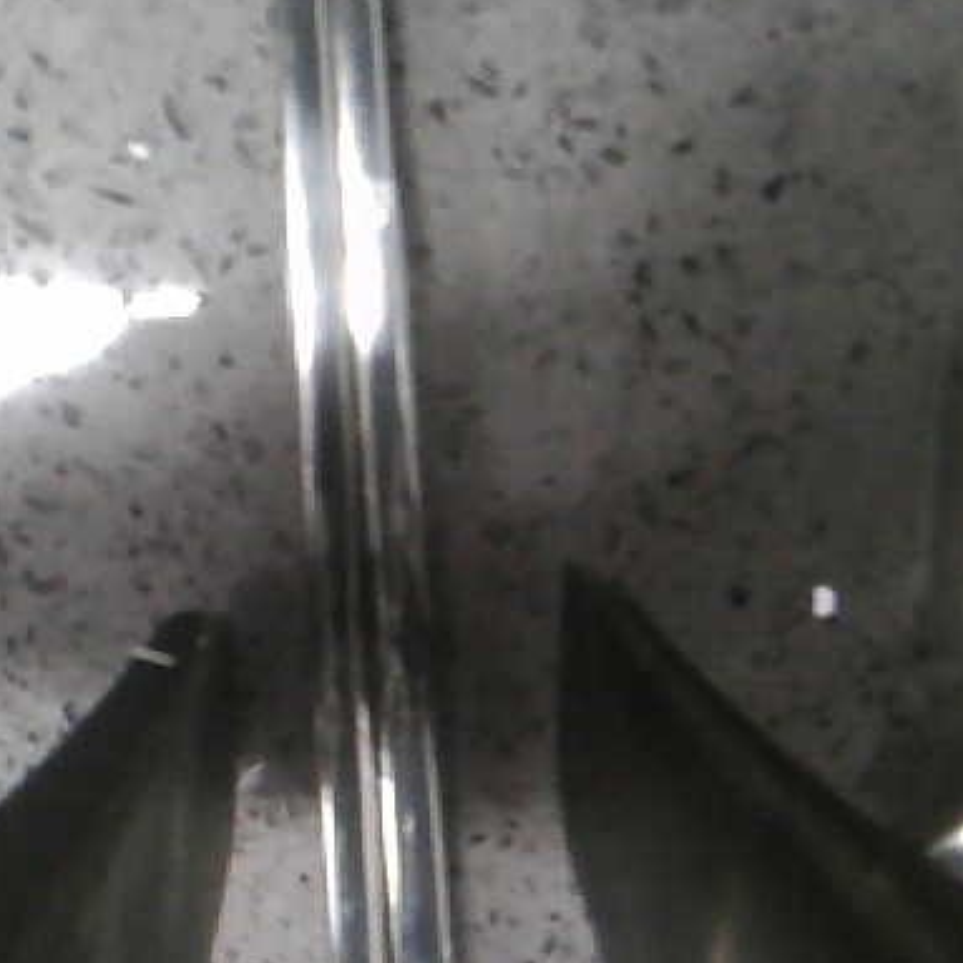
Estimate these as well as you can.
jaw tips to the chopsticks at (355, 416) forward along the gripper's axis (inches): 0.5
